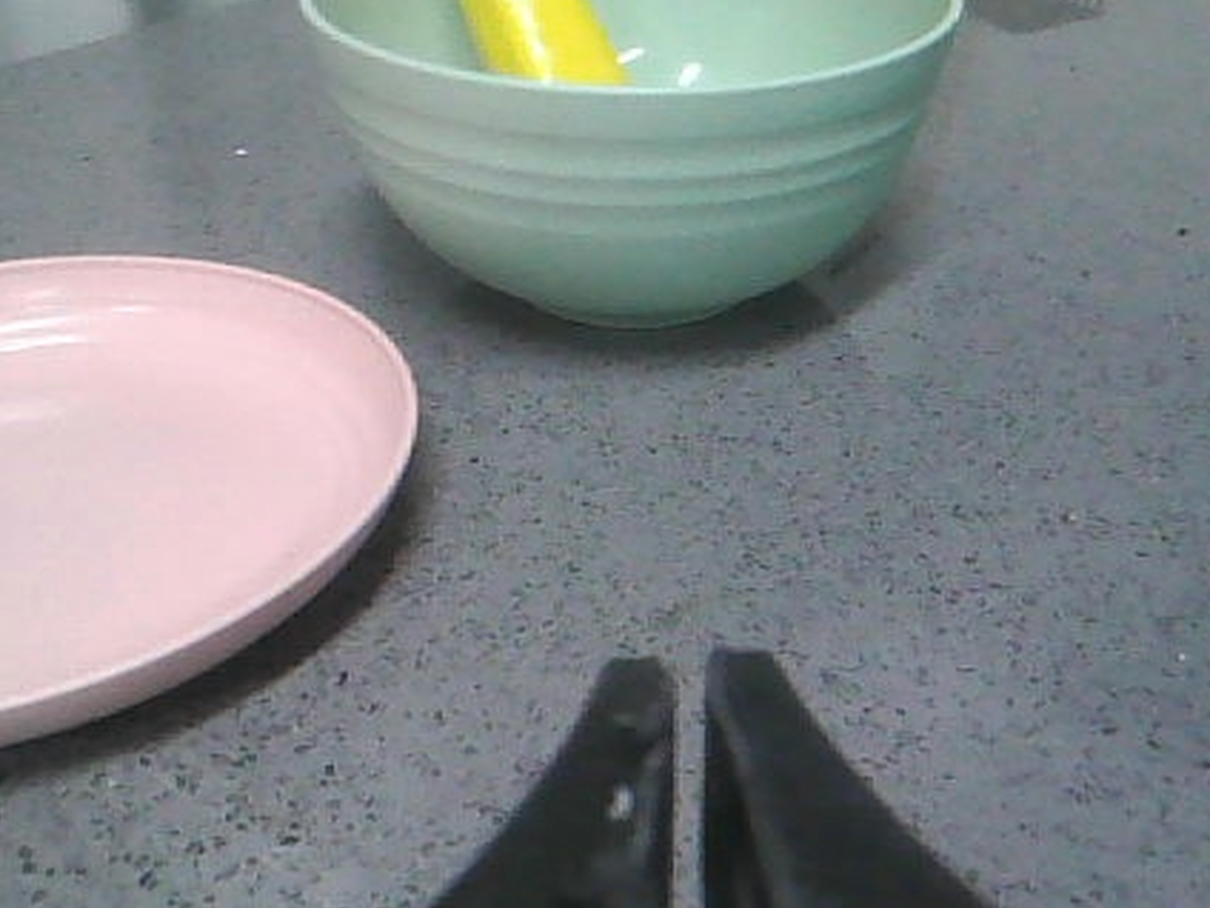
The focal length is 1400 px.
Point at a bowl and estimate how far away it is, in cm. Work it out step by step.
Location: (654, 201)
Opposite edges: (343, 115), (923, 115)
Span in the image = 923 - 343 = 580 px
True span ≈ 16.1 cm
Distance from the camera = focal length × true span / span in the image = 1400 × 16.1 / 580 = 38.9 cm
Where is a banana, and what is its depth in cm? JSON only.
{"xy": [532, 24], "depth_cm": 45.7}
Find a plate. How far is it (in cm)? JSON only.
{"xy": [64, 478], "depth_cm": 36.1}
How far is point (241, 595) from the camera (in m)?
0.320
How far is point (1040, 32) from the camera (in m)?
0.718
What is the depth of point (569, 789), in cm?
8.9
